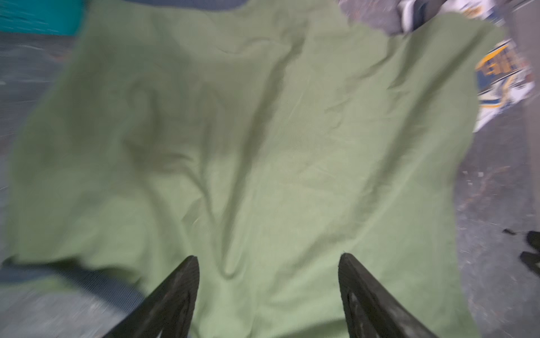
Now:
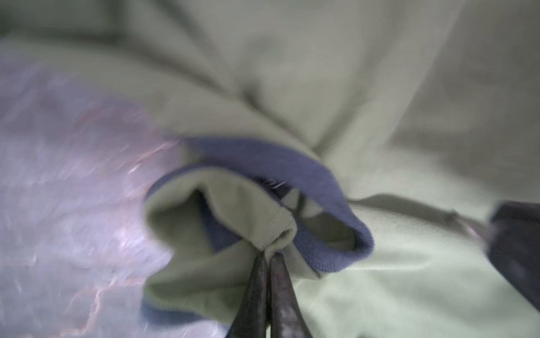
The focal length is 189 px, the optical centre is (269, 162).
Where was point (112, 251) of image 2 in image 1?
[82, 316]
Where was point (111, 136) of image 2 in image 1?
[85, 229]
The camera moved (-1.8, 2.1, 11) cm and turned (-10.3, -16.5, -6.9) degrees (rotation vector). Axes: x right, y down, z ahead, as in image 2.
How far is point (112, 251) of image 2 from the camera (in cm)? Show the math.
In image 1: (82, 316)
Lens distortion: small, but non-square pixels can throw off triangulation
Estimated depth ≈ 13.6 cm
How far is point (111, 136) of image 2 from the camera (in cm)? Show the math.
In image 1: (85, 229)
Lens distortion: small
Without the rotation = (85, 229) rotated by (10.3, 16.5, 6.9) degrees = (170, 169)
Parallax in x = 170 - 111 = 59 px
Pixels from centre = 170 - 269 = -99 px
Depth = (focal length * move right - pixels from centre * move ahead) / parallax = (189 * (-1.8) - (-99) * 11) / 59 = (-340.2 - (-1089)) / 59 = 748.8 / 59 = 12.7 cm
